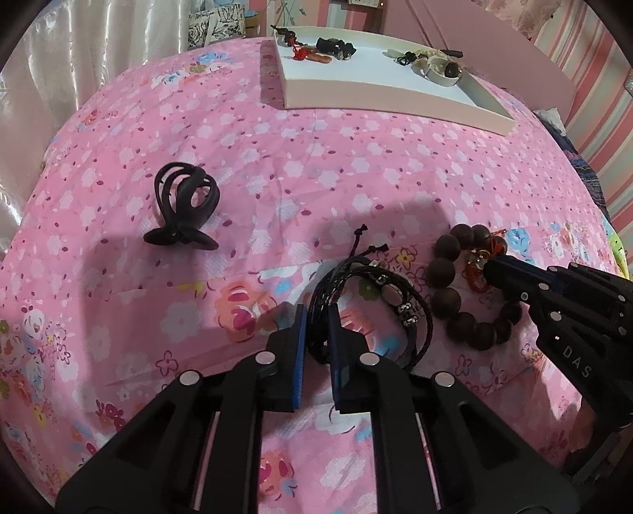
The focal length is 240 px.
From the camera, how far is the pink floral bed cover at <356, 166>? About 18.2 centimeters from the camera.
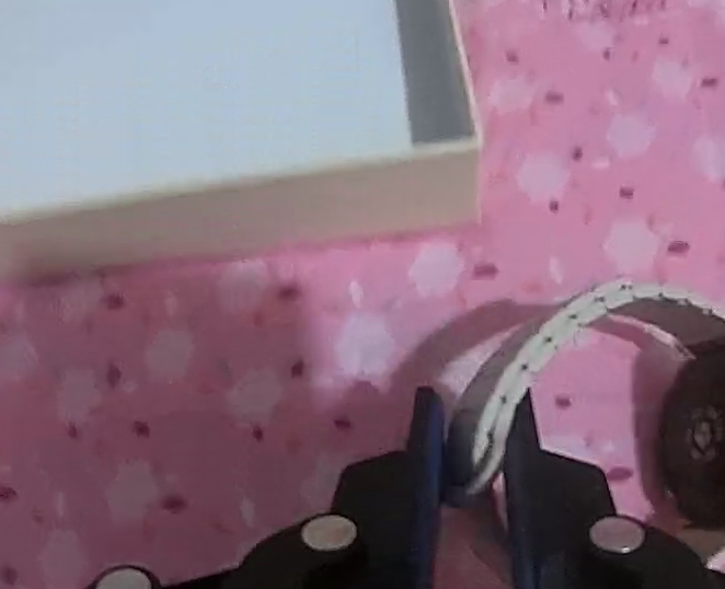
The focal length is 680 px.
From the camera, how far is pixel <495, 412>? About 10.5 centimeters from the camera.
